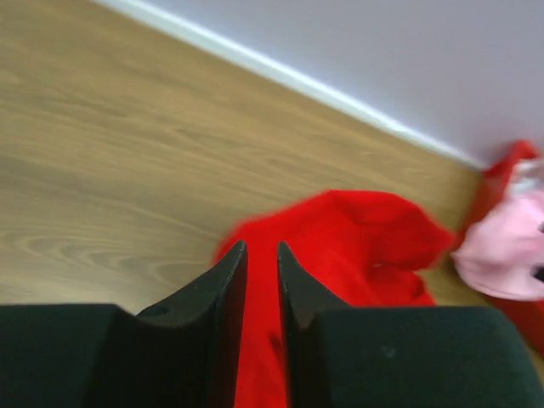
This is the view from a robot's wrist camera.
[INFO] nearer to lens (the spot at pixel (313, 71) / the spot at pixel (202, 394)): spot at pixel (202, 394)
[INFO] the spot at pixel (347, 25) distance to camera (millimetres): 448
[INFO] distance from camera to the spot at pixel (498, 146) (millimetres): 611
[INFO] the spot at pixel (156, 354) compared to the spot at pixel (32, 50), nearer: spot at pixel (156, 354)
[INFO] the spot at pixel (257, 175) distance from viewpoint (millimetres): 423
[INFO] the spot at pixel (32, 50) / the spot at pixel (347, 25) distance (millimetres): 383
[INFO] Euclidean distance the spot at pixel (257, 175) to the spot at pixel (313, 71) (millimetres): 215
